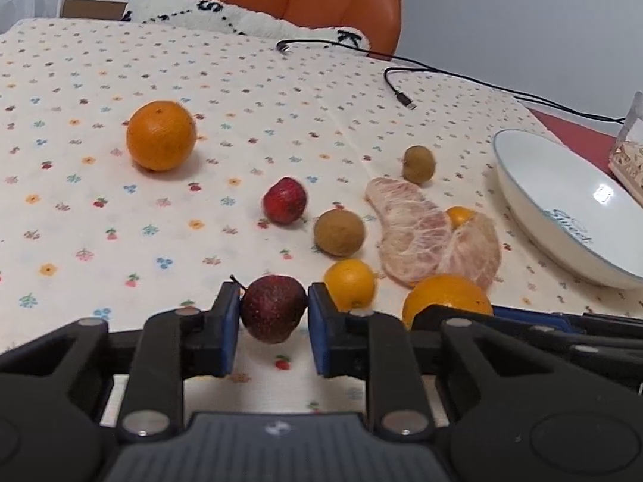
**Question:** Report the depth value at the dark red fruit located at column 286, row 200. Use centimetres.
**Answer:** 23.6 centimetres.

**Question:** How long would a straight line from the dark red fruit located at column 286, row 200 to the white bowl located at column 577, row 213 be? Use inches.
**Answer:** 11.9 inches.

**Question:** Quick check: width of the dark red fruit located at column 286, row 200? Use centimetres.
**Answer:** 2.5 centimetres.

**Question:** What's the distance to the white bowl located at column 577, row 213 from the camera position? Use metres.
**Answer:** 0.350 metres.

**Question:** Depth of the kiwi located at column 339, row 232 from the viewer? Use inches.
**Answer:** 8.9 inches.

